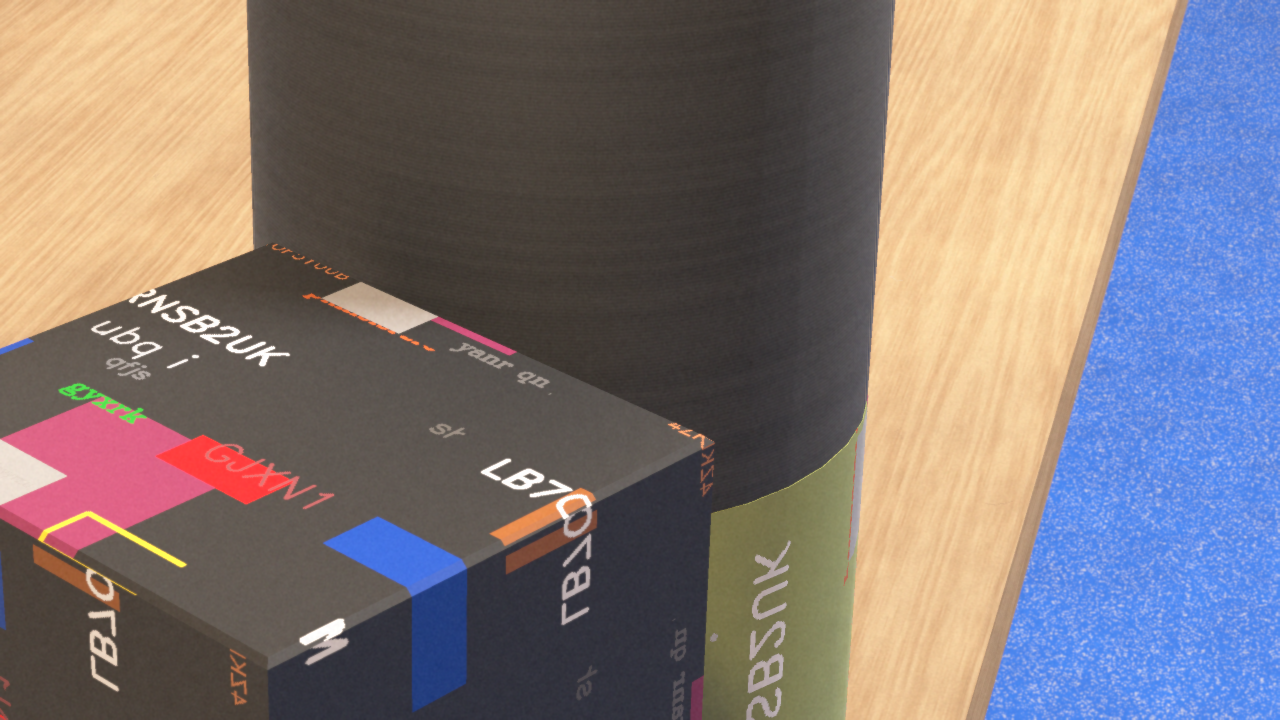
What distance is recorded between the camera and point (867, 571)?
2.346ft

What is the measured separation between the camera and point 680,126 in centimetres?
39.5

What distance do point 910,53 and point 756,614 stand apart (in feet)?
1.93

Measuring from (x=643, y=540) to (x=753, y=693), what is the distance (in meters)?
0.09

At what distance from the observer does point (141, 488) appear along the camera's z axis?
34.4 cm

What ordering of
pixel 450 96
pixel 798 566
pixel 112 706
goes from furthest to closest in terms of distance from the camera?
pixel 798 566 → pixel 450 96 → pixel 112 706

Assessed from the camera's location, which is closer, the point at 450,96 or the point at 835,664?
the point at 450,96

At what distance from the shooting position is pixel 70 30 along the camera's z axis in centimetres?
100.0

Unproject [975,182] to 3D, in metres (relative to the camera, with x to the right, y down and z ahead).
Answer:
(0.097, -0.051, 0.914)

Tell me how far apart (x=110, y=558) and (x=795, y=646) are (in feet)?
0.46

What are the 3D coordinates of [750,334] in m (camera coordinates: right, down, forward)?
(0.014, -0.003, 0.414)

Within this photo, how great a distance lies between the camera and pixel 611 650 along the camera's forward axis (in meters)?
0.36

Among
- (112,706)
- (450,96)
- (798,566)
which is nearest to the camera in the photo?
(112,706)

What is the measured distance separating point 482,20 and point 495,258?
32 mm

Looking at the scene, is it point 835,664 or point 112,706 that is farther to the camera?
point 835,664

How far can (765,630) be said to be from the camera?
0.44 metres

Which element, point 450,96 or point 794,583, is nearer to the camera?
point 450,96

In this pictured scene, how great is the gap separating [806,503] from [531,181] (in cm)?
6.8

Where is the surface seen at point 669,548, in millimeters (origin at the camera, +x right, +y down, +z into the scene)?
(3, 21, 359)

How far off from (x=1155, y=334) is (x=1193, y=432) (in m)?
0.18

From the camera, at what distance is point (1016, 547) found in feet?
2.40

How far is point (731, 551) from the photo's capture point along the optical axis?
0.43 meters

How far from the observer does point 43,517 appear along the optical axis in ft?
1.11
